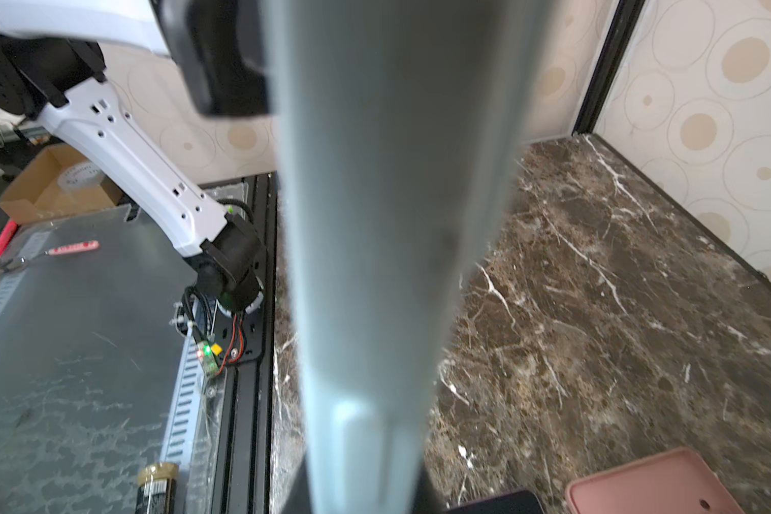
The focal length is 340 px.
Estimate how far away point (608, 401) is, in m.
0.40
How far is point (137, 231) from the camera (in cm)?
66.9
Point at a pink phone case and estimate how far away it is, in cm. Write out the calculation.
Pixel: (665, 490)
Edges: (567, 487), (724, 487)
Apparent span = 724 - 567 = 157 px
Real span ≈ 15.3 cm
Distance = focal length · real span / apparent span = 340 · 15.3 / 157 = 33.1 cm
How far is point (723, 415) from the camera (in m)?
0.39
